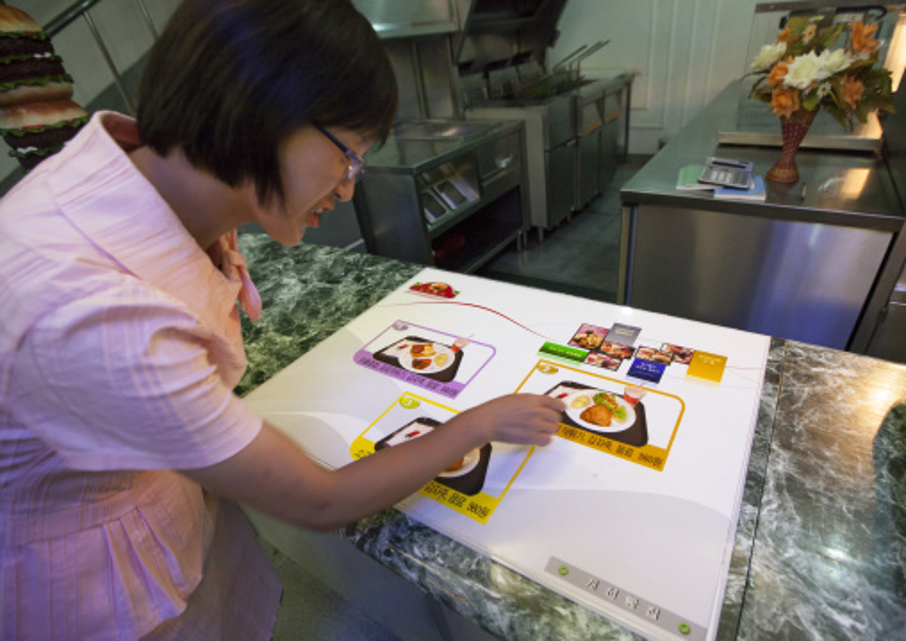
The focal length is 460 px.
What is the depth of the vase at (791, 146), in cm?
154.3
